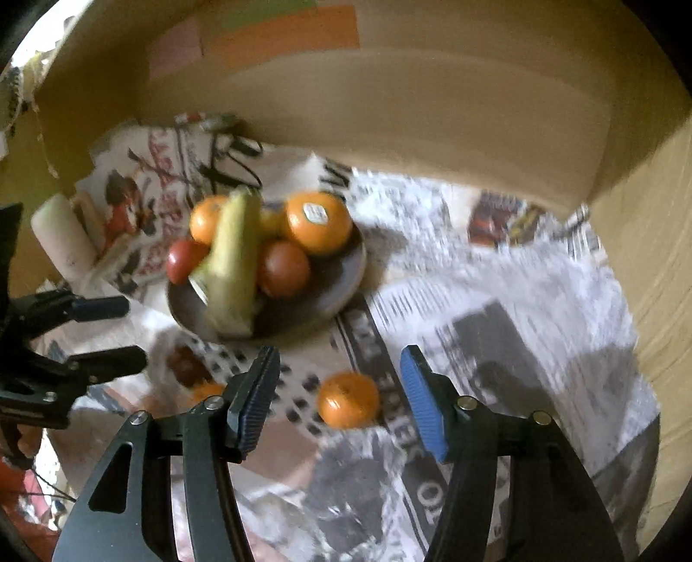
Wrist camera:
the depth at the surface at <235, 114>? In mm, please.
About 319 mm

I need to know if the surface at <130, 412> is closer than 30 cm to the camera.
Yes

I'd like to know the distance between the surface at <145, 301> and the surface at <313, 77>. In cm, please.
About 32.9 cm

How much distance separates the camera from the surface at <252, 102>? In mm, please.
About 299 mm

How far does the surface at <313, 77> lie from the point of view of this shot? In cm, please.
About 25.5 cm

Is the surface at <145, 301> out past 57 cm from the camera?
No

